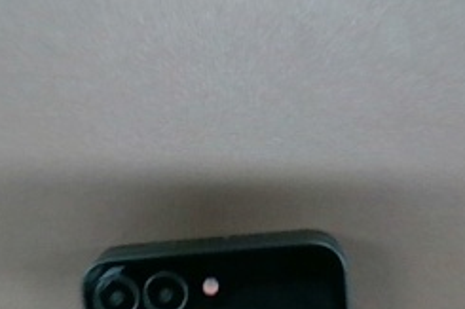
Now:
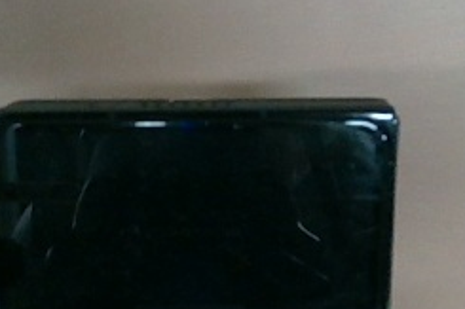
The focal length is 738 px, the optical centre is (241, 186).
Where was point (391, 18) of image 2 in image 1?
out of view
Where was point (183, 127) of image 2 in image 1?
moved
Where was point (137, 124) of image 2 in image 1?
moved
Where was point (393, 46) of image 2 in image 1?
out of view
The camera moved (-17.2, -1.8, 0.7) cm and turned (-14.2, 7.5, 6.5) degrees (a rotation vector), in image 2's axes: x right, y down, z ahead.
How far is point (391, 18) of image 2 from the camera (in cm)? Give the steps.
In image 1: out of view, so can't triangulate
Depth by eye ~ 16.7 cm
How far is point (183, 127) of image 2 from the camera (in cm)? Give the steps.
In image 1: it moved, so can't triangulate
Depth by eye ~ 11.5 cm
